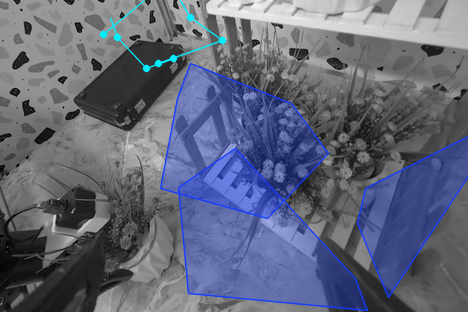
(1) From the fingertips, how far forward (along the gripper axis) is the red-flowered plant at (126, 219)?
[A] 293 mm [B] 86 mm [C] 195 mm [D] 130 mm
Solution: [D]
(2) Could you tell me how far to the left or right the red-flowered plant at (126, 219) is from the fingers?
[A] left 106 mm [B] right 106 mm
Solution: [A]
